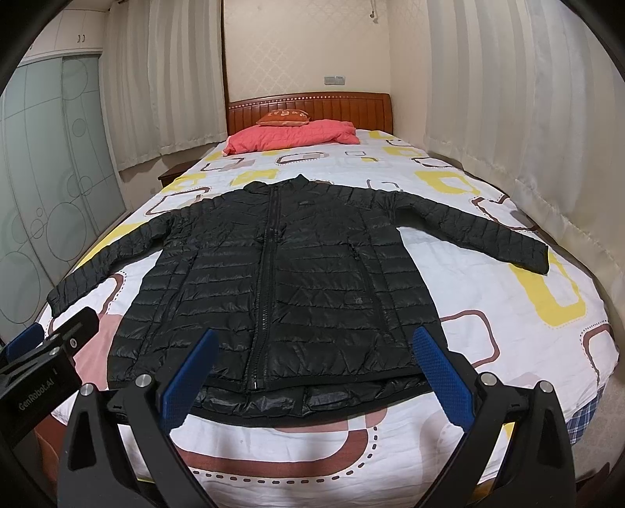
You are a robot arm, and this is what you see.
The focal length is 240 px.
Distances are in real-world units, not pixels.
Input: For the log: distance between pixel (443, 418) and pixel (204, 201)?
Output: 732 millimeters
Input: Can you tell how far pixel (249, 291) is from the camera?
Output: 347 millimeters
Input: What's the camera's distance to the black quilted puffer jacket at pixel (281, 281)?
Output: 353 millimeters
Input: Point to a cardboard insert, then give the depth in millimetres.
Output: no cardboard insert visible
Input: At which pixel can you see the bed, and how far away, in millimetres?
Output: (508, 313), 296 millimeters
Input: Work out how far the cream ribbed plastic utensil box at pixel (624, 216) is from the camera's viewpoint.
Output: not in this picture
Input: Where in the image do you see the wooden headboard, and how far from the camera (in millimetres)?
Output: (313, 106), 1641 millimeters
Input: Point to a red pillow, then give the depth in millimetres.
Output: (289, 135), 1369 millimeters
